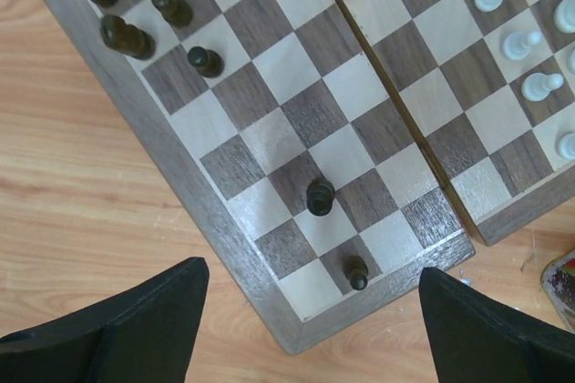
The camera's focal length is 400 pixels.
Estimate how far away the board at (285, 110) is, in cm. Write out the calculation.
Actual size: about 14.3 cm
Opposite edges: (172, 187), (367, 56)
Apparent size = sqrt((367 - 172)^2 + (187 - 56)^2) = 235 px
Depth = focal length * actual size / apparent size = 400 * 14.3 / 235 = 24.3 cm
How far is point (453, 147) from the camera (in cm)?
23.8
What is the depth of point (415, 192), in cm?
24.3
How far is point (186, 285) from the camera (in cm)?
12.8
